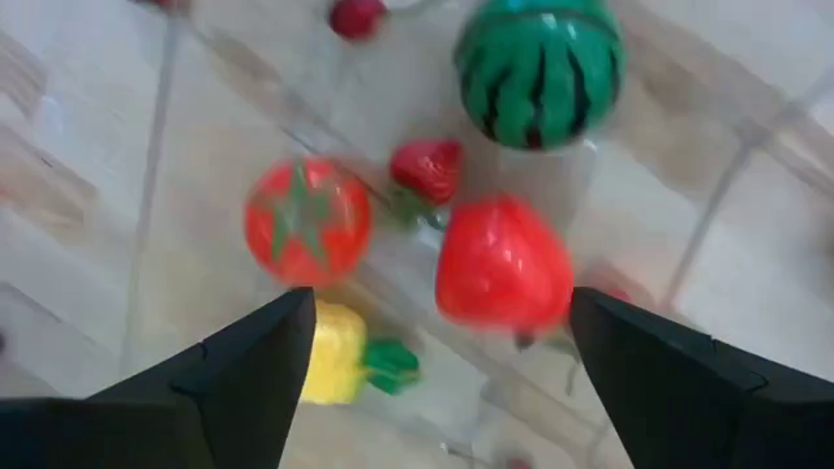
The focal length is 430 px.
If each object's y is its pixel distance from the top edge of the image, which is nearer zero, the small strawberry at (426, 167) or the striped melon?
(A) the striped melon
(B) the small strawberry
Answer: A
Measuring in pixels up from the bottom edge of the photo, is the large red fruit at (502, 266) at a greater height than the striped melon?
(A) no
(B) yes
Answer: A
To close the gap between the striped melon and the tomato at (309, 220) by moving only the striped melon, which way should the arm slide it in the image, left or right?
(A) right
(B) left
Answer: B
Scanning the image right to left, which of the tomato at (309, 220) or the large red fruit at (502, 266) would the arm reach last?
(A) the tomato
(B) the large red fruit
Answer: A
